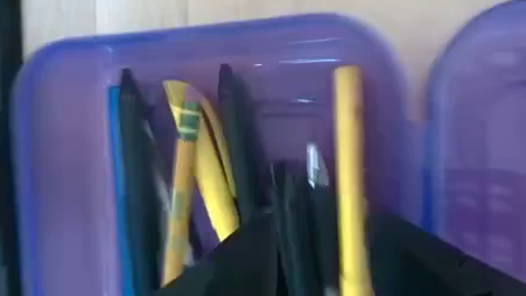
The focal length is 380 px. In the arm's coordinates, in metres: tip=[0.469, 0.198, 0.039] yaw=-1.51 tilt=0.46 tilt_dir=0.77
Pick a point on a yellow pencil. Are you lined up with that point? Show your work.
Yellow pencil: pixel (349, 185)
Going straight down, the gripper lands at: (338, 214)
Error right in the picture: about 0.004 m
Error up in the picture: about 0.010 m
Picture right, in the arm's axes = (cos(yaw), sin(yaw)) = (cos(-1.51), sin(-1.51)) = (0.061, -0.998)
Picture up, in the arm's axes = (-sin(yaw), cos(yaw)) = (0.998, 0.061)
Move = error right * picture right + error up * picture up = 0.004 * (0.061, -0.998) + 0.010 * (0.998, 0.061) = (0.010, -0.003) m
Target = tip + move = (0.469, 0.198) + (0.010, -0.003) = (0.479, 0.195) m
Distance to move = sqrt(0.010^2 + (-0.003)^2) = 0.010 m
Lined up (within 0.02 m)? 0.010 < 0.02, so yes
